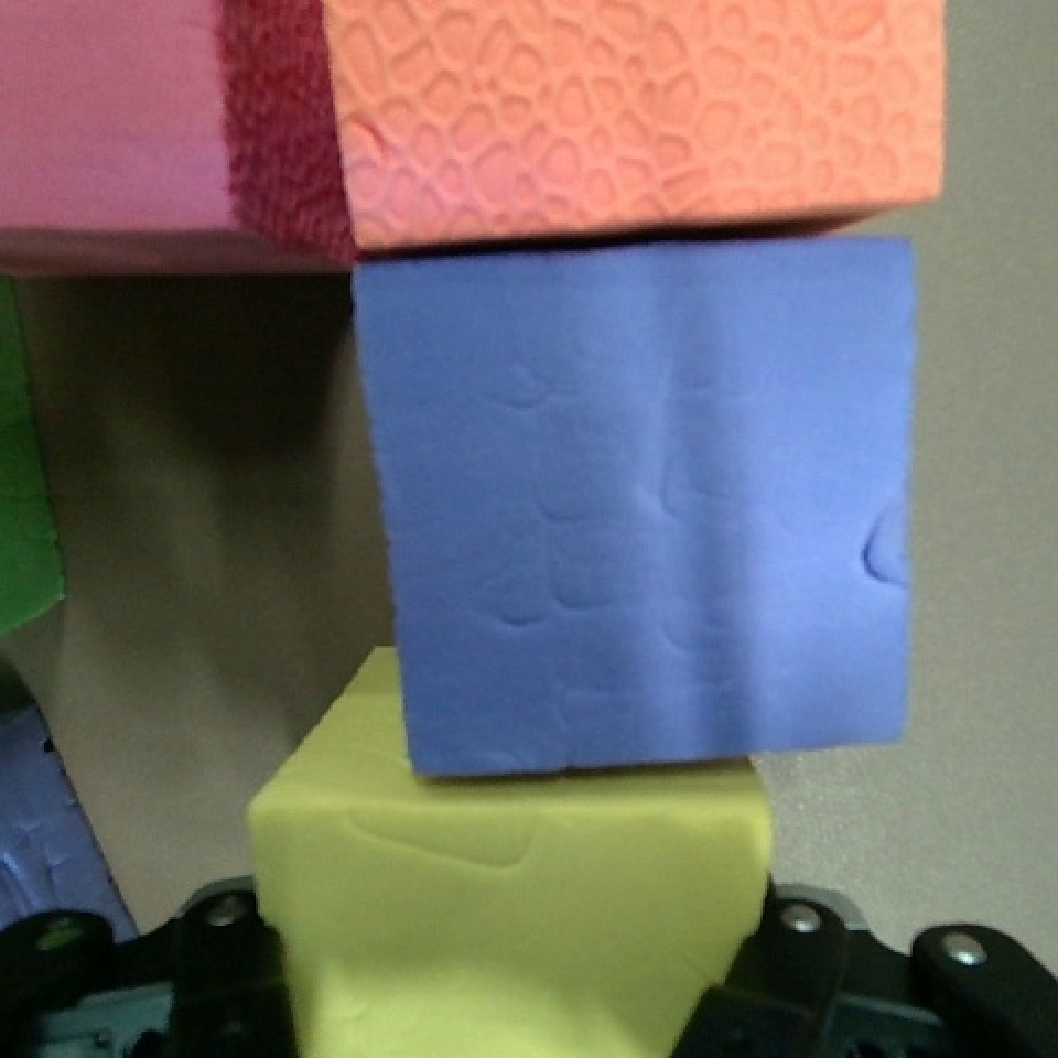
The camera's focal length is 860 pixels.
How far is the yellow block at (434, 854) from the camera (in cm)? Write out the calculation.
Physical size ~ 6.2 cm
Opposite edges: (254, 854), (768, 854)
Apparent size = 768 - 254 = 514 px
Distance = focal length * physical size / apparent size = 860 * 6.2 / 514 = 10.4 cm
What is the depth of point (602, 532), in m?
0.094
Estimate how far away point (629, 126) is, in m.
0.082
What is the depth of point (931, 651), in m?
0.159
